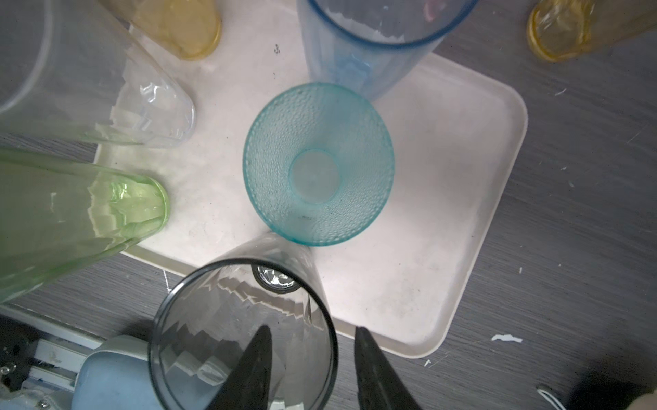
Input: Is the closest approach of the TCP's axis to the tray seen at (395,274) within 0.05m? Reply YES or NO.
Output: NO
Input: how far in front of the tool tip is the tray, along the approach
Measure in m.
Output: 0.122m
